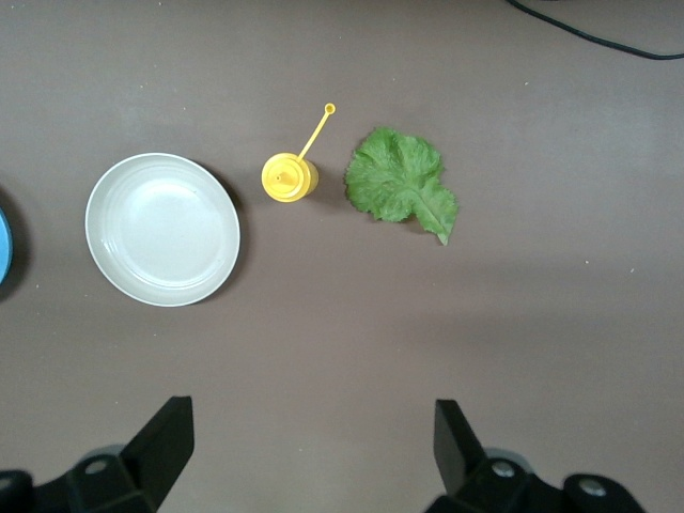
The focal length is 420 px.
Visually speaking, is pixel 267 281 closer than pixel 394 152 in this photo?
No

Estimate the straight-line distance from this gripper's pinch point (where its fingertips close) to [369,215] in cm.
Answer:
40.3

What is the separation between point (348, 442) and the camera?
2.008 ft

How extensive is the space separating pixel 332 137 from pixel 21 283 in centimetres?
47.3

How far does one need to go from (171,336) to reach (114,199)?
0.655ft

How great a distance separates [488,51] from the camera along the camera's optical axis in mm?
509

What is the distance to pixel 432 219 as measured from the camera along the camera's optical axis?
0.533 m

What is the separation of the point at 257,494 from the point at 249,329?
268mm

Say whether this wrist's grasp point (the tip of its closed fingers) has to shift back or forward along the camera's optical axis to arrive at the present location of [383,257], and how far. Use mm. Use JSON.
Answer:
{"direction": "forward", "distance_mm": 394}

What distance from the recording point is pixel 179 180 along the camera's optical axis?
52.8cm

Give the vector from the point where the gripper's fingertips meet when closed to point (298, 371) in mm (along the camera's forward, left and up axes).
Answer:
(426, 55, -102)

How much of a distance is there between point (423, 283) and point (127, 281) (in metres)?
0.397

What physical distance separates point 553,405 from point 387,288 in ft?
0.994

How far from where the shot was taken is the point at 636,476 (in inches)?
24.44

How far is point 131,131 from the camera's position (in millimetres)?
528

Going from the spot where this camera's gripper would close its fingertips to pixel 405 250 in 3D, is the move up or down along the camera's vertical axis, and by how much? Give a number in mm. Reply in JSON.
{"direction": "up", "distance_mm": 70}

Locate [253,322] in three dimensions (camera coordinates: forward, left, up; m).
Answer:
(0.576, 0.126, -0.089)

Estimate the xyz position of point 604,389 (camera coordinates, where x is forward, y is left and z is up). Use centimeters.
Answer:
(59.3, -37.6, -19.0)

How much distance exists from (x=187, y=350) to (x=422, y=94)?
0.469 m

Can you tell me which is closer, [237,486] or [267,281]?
[267,281]

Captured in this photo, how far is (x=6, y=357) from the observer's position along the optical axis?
0.587 meters

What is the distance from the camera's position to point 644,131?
52.6cm

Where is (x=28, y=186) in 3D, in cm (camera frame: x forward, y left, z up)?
(54.1, 41.8, 9.5)

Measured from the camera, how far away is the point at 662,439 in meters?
0.609

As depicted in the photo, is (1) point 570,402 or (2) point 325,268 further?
(1) point 570,402

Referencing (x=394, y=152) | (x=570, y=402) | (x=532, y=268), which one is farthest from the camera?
(x=570, y=402)

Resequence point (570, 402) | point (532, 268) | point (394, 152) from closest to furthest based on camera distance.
point (394, 152)
point (532, 268)
point (570, 402)
